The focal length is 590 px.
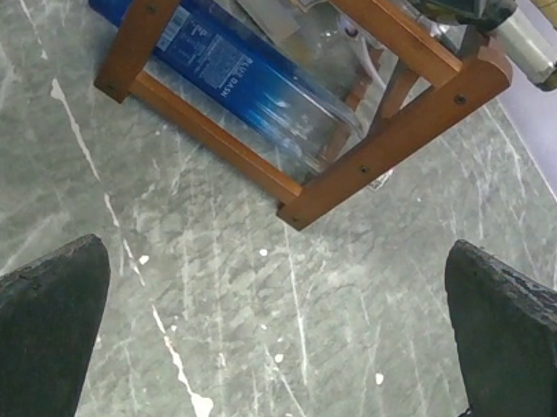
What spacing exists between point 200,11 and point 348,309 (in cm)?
30.4

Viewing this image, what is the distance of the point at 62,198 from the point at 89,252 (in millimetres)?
362

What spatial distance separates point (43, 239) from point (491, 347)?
407mm

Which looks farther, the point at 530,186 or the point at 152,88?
the point at 530,186

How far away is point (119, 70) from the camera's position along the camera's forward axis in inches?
19.60

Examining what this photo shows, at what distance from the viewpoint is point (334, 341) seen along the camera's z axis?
0.548 metres

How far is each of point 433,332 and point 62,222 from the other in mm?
376

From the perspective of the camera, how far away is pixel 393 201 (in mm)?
655

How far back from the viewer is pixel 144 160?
20.53 inches

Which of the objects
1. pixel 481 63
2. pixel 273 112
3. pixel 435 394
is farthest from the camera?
pixel 435 394

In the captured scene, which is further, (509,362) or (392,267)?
(392,267)

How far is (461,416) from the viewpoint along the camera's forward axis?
0.588 metres

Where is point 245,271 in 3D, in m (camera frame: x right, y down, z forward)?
(-0.029, 0.055, 0.530)

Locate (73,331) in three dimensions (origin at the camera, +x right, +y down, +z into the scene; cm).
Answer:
(-4.3, 2.6, 12.7)

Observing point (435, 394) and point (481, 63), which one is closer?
point (481, 63)

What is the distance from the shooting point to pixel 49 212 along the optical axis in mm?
465

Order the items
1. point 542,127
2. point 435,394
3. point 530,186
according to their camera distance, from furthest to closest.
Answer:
point 542,127
point 530,186
point 435,394

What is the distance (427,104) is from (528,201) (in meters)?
0.453

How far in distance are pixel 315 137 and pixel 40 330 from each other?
0.449 meters

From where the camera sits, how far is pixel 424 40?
36.9cm

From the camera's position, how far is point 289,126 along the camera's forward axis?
53.9cm

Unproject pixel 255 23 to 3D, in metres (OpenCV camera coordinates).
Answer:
(-0.026, -0.208, 0.656)

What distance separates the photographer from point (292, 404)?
504 mm
